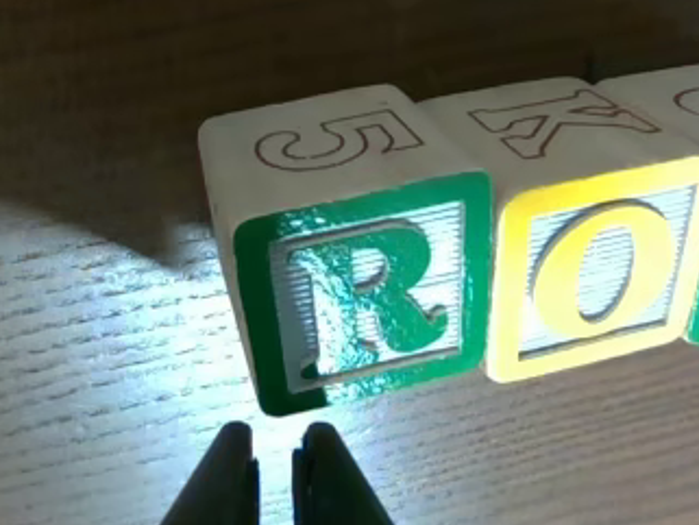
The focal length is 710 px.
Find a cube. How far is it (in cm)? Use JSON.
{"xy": [349, 197], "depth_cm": 7.6}
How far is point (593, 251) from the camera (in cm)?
8.6
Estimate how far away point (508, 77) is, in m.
0.107
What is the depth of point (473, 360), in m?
0.090
